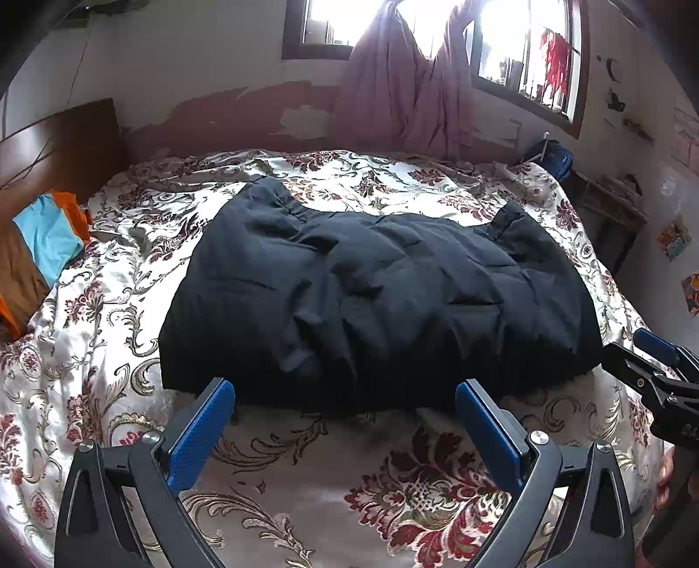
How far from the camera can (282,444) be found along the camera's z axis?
0.211m

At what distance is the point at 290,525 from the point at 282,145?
1280mm

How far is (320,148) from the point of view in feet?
3.508

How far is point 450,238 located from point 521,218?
0.171 meters

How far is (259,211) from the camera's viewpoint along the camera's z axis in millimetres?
263

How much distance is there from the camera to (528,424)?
0.769 feet

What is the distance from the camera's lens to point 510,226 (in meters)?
0.358

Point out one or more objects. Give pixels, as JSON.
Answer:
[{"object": "wooden headboard", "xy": [57, 144]}]

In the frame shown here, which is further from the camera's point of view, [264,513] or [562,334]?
[562,334]

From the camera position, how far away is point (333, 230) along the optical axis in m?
0.271

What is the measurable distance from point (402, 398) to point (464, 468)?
0.111 m

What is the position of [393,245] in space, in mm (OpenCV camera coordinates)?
(53, -64, 286)

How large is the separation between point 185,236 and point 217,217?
304 millimetres

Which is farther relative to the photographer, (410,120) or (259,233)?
(410,120)

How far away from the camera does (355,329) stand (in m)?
0.214

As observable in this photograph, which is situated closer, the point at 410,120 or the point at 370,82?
the point at 370,82

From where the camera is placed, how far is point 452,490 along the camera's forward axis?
20.2 cm

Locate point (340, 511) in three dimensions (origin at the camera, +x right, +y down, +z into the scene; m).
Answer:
(-0.004, 0.182, 0.185)
